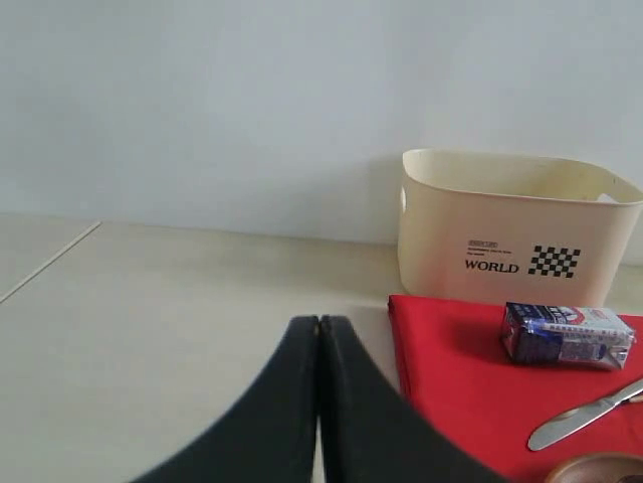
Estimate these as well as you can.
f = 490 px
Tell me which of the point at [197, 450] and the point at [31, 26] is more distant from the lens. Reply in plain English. Between the point at [197, 450] and the point at [31, 26], the more distant from the lens is the point at [31, 26].
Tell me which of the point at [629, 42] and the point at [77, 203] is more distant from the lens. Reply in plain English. Between the point at [629, 42] and the point at [77, 203], the more distant from the lens is the point at [77, 203].
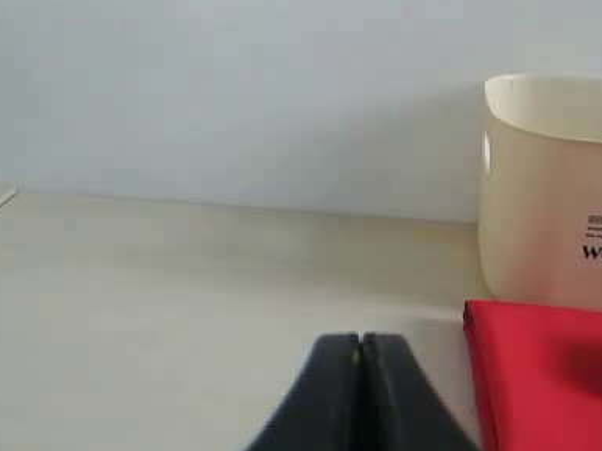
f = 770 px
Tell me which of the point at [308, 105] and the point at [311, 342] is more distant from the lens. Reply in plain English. Between the point at [308, 105] and the point at [311, 342], the more distant from the lens is the point at [308, 105].
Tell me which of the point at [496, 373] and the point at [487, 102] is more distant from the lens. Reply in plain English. Between the point at [496, 373] and the point at [487, 102], the more distant from the lens is the point at [487, 102].
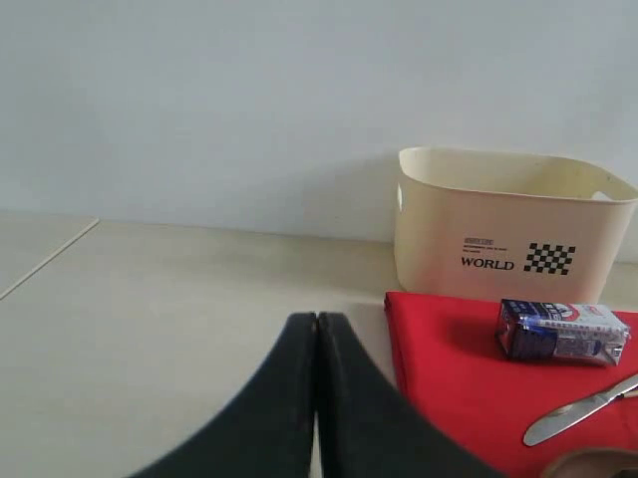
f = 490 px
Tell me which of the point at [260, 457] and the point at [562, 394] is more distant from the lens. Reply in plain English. Between the point at [260, 457] and the point at [562, 394], the more distant from the lens is the point at [562, 394].
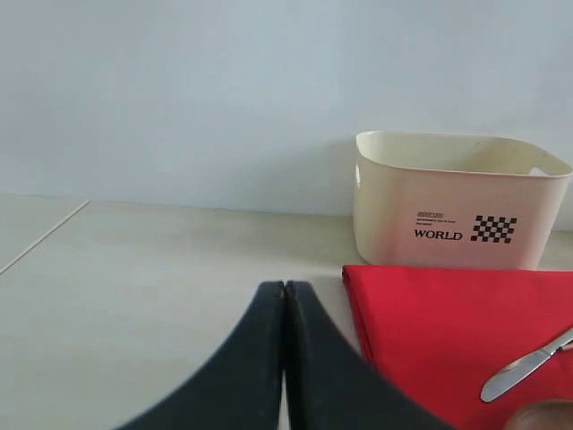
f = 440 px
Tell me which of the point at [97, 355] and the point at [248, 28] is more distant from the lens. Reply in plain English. Between the point at [97, 355] and the point at [248, 28], the more distant from the lens is the point at [248, 28].
